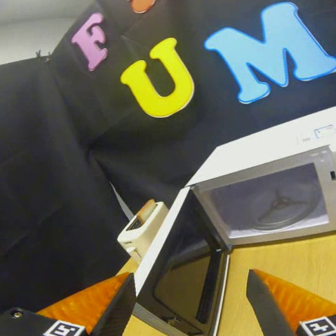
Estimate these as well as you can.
(1) Which one is closer up, the white toaster at (142, 228) or the white microwave at (295, 174)? Reply in plain English.
Solution: It's the white microwave.
(2) Is the surface at (136, 126) located more distant from the camera compared to the surface at (212, 327)?
Solution: Yep.
(3) For the log: distance between the white toaster at (142, 228) and the white microwave at (295, 174)? (Unit: mm) Reply in plain English.
Solution: Estimated: 464 millimetres.
(4) distance from camera to the surface at (187, 234)? (Unit: mm) Reply in plain English.
Solution: Its depth is about 399 millimetres.
(5) Estimate the distance between the camera and the surface at (169, 221). (Unit: mm) Reply in plain English.
Solution: 381 millimetres, roughly.
(6) How far back from the lens is the surface at (331, 127)? (Unit: mm) Reply in plain English.
Solution: Roughly 379 millimetres from the viewpoint.
(7) Please determine how far apart the surface at (331, 127) and the surface at (187, 234) are. (Unit: mm) Reply in plain English.
Solution: 392 millimetres or so.
